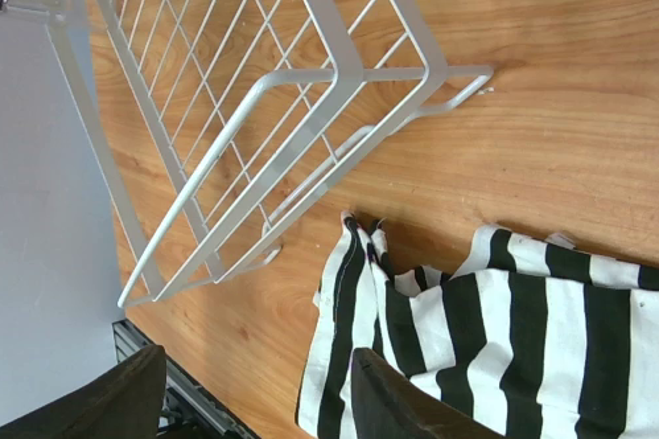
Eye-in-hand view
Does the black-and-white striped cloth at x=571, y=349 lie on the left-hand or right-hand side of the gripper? right
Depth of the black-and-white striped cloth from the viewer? ~243 millimetres
